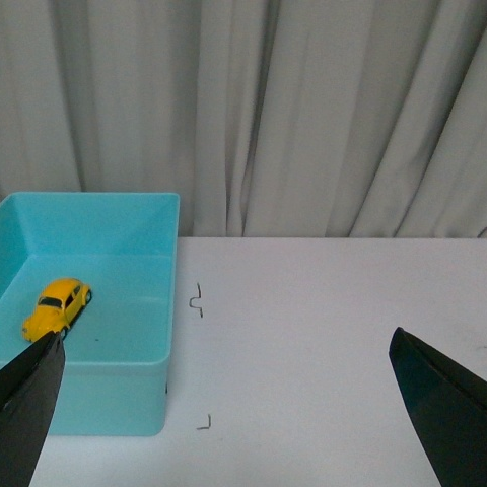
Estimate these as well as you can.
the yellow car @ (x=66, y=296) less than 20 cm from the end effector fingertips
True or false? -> False.
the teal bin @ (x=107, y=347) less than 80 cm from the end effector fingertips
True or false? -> True.
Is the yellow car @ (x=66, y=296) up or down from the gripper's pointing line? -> Down.
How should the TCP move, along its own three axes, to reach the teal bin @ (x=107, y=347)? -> 9.4 cm to the left, 24.9 cm down and 25.7 cm forward.
